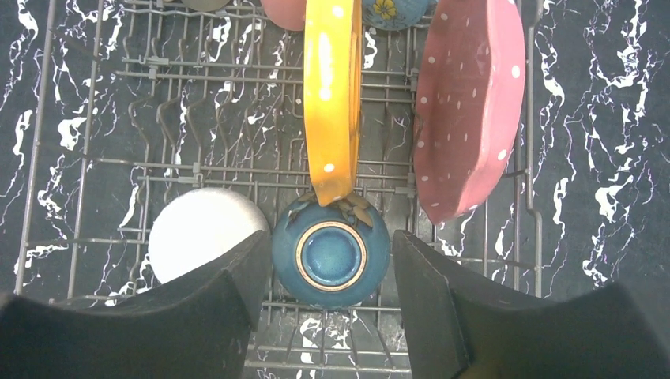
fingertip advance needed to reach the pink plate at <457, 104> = 6.1 inches
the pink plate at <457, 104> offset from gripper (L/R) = right by 4.1 inches
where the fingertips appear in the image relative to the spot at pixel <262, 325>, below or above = above
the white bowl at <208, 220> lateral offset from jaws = left by 4.3 inches
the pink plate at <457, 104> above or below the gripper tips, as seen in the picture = above
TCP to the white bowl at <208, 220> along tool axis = 3.8 inches
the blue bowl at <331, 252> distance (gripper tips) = 5.9 inches
